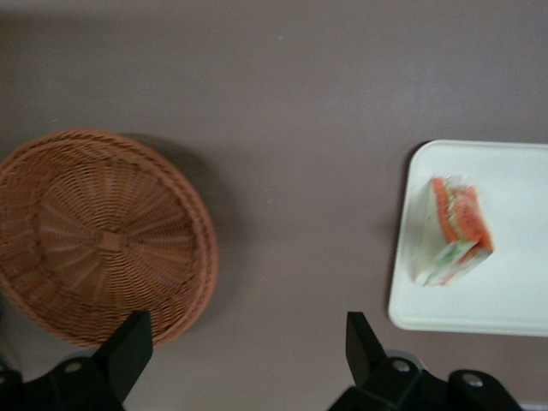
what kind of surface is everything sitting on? plain grey flat surface
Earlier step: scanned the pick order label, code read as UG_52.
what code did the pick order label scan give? UG_52
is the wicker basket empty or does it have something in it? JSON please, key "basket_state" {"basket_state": "empty"}
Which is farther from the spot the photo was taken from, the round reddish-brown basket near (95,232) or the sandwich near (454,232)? The round reddish-brown basket.
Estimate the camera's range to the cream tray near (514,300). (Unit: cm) Approx. 46.3 cm.
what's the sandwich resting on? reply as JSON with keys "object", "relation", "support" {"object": "sandwich", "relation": "on", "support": "white tray"}
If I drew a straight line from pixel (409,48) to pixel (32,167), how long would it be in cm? Approx. 46.7 cm.
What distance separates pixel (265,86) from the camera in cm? Approx. 40.1 cm.
